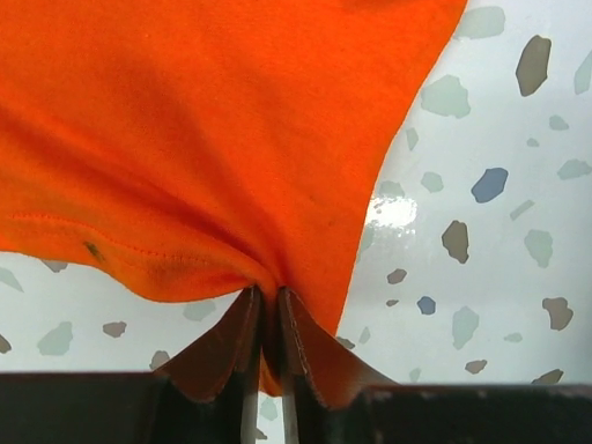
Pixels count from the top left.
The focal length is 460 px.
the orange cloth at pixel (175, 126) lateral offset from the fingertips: Left 3.3 centimeters.
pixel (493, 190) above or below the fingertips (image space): Above.
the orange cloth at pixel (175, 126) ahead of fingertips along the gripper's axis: 5.0 centimeters.
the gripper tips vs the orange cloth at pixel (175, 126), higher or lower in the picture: Lower.
